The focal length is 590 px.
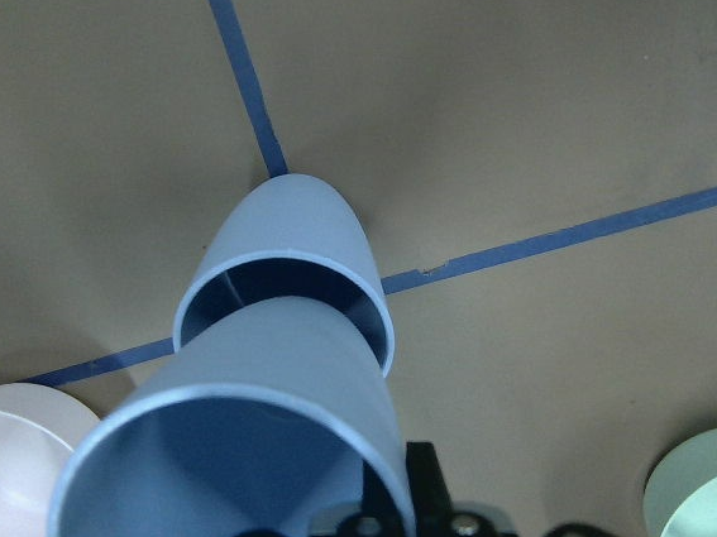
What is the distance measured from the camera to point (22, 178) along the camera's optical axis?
299 millimetres

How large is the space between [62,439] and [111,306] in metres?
0.072

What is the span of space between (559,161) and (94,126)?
23.0 centimetres

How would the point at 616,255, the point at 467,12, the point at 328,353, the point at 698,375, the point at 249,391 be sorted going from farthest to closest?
the point at 698,375
the point at 616,255
the point at 467,12
the point at 328,353
the point at 249,391

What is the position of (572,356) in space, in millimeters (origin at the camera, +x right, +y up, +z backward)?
(118, -49, -326)

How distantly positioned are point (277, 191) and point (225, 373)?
14.6 cm

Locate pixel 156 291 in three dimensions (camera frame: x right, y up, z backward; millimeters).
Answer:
(-110, -12, -319)

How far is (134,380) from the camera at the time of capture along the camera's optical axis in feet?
1.109

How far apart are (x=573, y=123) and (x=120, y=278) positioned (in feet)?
0.807

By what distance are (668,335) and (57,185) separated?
33.3 cm

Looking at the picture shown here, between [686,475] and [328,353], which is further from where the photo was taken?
[686,475]

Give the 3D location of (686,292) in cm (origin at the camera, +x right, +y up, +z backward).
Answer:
(17.3, -1.3, -31.2)

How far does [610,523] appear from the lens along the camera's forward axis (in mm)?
366

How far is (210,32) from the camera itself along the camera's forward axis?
0.273 m

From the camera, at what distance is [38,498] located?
1.207 feet

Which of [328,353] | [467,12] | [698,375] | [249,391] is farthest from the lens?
[698,375]

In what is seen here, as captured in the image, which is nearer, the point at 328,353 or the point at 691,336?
the point at 328,353

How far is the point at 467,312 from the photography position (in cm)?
31.9

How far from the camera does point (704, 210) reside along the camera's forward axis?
0.972 ft

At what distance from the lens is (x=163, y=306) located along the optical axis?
32.2cm

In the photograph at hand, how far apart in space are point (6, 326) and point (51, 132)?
11.6 cm

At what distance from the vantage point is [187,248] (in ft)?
1.018

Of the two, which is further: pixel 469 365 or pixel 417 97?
pixel 469 365
